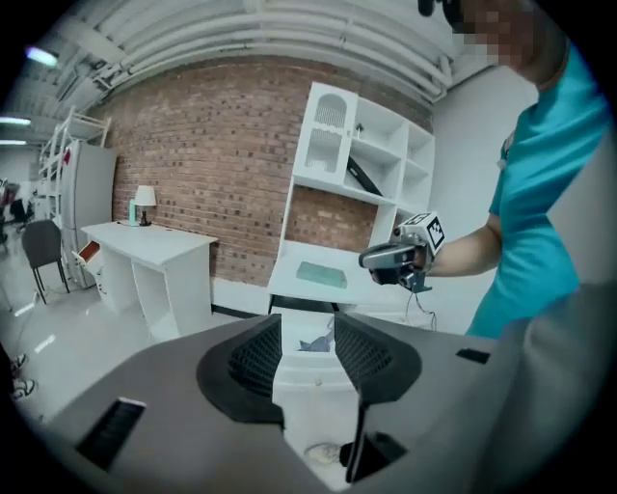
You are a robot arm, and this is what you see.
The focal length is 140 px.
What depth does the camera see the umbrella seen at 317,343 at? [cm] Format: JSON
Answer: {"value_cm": 50}
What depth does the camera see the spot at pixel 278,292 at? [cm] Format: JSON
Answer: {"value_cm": 55}
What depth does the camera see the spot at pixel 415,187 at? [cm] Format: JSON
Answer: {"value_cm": 100}
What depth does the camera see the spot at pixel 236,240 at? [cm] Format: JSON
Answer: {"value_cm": 112}
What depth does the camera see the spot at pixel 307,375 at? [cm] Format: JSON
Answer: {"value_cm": 33}
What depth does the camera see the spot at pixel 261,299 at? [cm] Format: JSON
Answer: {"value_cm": 126}
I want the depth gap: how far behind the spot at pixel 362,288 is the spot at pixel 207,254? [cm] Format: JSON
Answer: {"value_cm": 28}
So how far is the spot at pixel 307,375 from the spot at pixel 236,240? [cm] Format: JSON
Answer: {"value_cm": 106}
